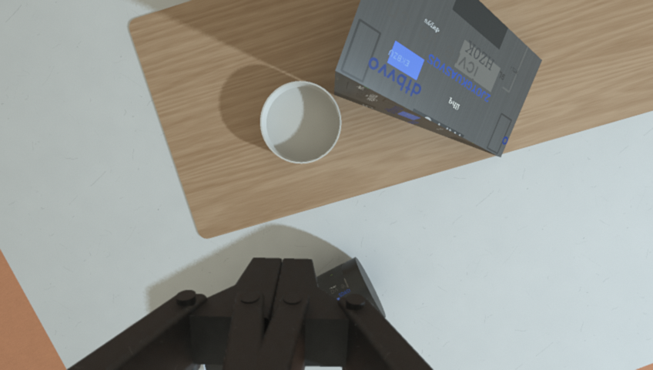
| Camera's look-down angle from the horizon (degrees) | 83 |
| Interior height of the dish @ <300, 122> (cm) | 2 |
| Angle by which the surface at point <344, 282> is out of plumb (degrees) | 43 |
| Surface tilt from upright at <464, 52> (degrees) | 57 |
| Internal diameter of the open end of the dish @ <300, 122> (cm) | 7 |
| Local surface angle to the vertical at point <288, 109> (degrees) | 90 |
